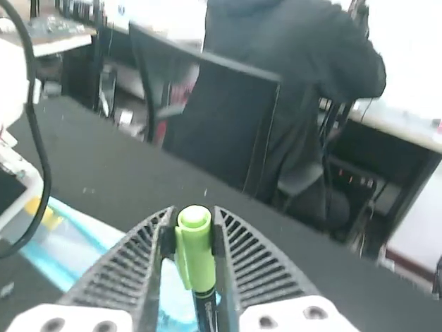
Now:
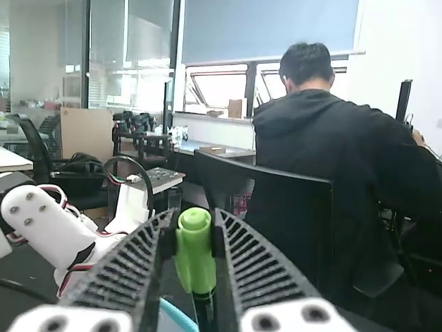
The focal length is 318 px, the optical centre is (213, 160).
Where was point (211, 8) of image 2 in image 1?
out of view
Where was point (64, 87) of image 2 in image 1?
out of view
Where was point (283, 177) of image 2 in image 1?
[231, 69]
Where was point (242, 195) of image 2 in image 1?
[183, 85]
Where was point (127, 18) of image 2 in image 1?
out of view
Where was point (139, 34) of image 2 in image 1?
out of view
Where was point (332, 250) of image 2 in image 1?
[269, 150]
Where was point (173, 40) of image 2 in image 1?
out of view
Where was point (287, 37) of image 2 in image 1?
out of view
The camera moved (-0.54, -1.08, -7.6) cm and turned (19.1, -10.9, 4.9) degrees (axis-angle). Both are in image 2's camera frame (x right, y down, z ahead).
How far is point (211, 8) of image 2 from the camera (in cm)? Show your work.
Same point in image 1: out of view, so can't triangulate
Depth ≈ 285.5 cm
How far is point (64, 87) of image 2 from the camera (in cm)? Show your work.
Same point in image 1: out of view, so can't triangulate
Depth ≈ 297.2 cm
